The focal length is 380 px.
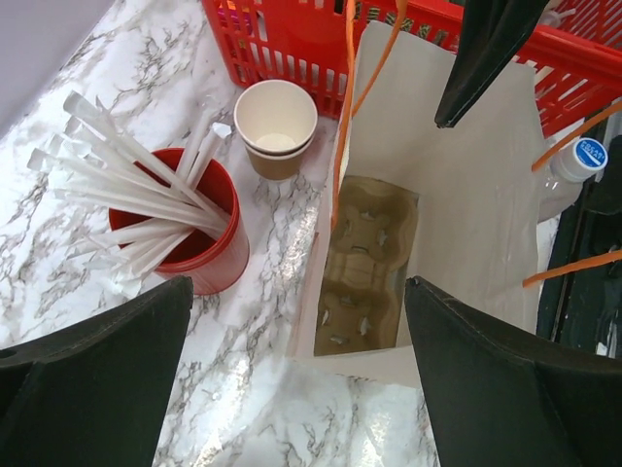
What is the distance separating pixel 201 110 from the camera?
1.689ft

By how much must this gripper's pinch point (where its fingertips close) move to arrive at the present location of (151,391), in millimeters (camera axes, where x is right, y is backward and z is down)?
(-42, 38, 26)

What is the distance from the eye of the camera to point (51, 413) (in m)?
0.07

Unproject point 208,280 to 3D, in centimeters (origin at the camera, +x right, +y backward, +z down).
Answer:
(-10.5, -37.9, 4.2)

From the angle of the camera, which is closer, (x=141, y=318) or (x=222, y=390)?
(x=141, y=318)

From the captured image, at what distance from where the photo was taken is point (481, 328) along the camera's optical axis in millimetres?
92

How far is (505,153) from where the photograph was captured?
0.26m

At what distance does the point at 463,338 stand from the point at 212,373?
1.258 ft

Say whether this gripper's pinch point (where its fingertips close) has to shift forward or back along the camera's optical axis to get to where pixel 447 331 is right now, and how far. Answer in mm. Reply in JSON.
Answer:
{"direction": "back", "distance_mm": 46}

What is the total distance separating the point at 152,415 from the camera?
0.11 m

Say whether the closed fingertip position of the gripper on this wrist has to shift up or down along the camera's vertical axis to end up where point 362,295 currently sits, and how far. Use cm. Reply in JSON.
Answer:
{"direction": "down", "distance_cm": 4.6}

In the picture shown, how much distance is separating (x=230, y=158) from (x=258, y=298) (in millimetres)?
187

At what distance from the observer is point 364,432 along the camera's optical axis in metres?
0.42

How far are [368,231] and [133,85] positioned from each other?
0.38 metres

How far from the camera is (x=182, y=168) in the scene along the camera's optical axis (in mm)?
333

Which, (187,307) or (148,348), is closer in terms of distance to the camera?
(148,348)

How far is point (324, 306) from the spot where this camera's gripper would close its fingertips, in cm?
30.7

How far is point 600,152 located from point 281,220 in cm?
32.7

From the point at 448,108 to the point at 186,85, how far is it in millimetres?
468

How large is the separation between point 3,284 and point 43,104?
24.0 cm

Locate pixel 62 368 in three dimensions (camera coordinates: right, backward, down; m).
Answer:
(-0.048, -0.072, 0.025)

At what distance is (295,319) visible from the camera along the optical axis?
447 millimetres

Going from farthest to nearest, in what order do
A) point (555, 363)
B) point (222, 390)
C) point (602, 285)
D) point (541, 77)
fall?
point (602, 285) > point (222, 390) > point (541, 77) > point (555, 363)

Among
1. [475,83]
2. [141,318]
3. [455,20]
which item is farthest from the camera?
[455,20]

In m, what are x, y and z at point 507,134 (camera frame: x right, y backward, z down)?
(0.135, -0.263, -0.072)

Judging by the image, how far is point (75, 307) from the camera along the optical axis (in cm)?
42.9

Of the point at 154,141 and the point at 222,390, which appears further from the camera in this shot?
the point at 154,141
